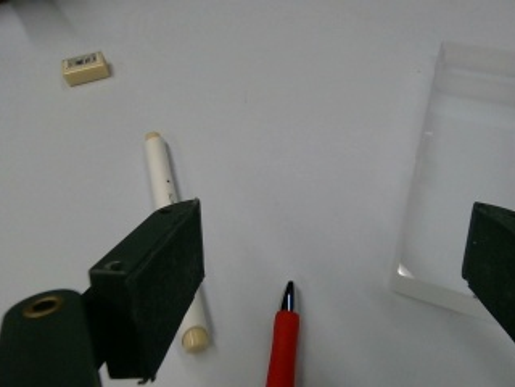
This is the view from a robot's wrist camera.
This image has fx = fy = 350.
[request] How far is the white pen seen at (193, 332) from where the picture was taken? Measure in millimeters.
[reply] 155
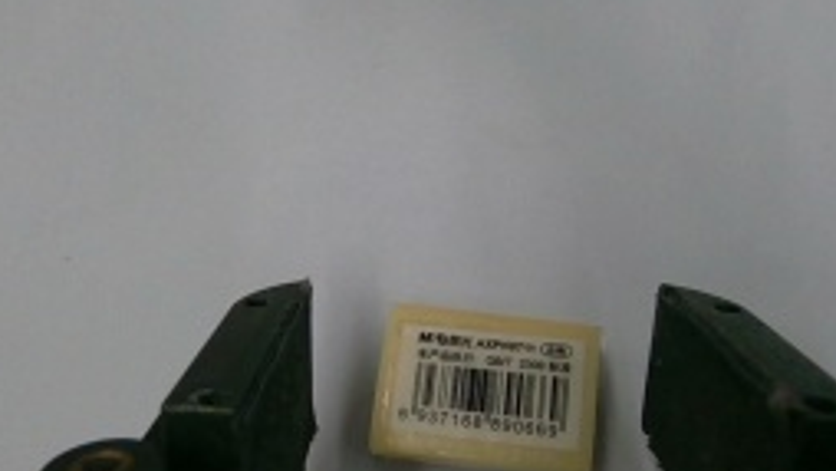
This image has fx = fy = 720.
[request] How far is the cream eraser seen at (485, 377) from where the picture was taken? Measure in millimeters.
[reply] 105
